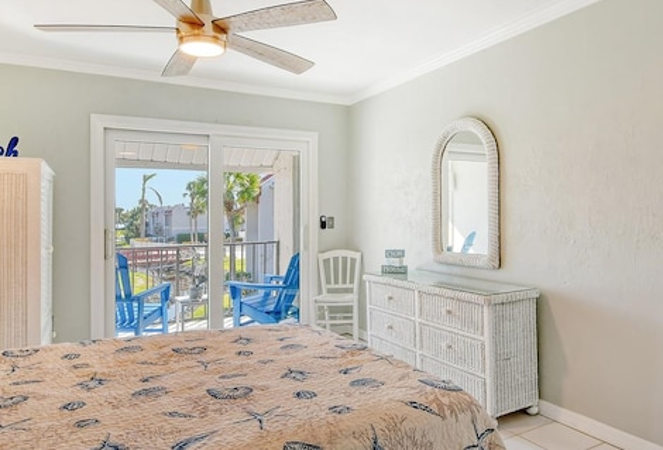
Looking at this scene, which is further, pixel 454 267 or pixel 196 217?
pixel 196 217

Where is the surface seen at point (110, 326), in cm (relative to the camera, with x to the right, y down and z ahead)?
(-177, 82, 402)

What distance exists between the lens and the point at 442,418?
54.7 inches

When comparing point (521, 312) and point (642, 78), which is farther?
point (521, 312)

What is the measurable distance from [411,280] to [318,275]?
1296mm

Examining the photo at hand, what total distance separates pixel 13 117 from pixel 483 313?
359 centimetres

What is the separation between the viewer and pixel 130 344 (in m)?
2.15

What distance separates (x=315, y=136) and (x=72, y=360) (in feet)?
10.8

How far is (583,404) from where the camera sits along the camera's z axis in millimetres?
2682

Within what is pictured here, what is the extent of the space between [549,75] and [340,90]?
225 centimetres

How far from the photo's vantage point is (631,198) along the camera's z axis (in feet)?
7.85

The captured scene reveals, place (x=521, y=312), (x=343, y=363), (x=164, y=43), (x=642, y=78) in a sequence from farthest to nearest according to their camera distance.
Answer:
1. (x=164, y=43)
2. (x=521, y=312)
3. (x=642, y=78)
4. (x=343, y=363)

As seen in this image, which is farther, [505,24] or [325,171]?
[325,171]

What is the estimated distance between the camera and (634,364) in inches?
94.8

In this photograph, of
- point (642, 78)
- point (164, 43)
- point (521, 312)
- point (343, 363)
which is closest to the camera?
point (343, 363)

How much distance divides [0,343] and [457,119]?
10.7 feet

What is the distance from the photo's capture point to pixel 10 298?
2967mm

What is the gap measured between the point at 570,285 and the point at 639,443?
33.7 inches

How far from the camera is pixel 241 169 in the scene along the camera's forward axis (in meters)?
4.49

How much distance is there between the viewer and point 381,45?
3.42m

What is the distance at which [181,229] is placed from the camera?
4.28 m

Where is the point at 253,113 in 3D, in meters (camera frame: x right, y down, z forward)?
(-0.72, -1.04, 4.50)

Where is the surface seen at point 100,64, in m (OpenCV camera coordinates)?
(-1.79, -1.26, 3.85)
